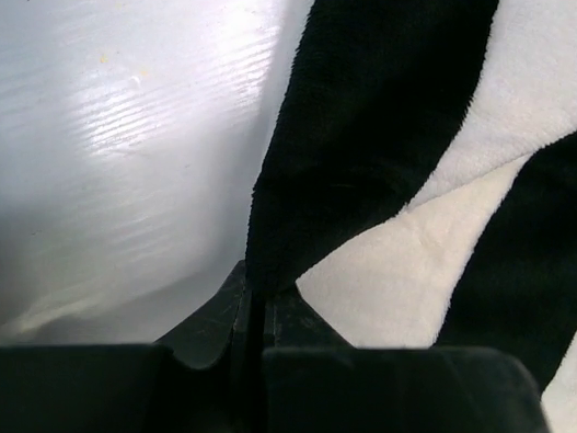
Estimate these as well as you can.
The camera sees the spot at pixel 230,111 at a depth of 152 mm.
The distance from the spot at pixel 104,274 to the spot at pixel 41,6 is 89 mm.
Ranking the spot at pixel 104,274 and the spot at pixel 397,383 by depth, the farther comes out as the spot at pixel 104,274.
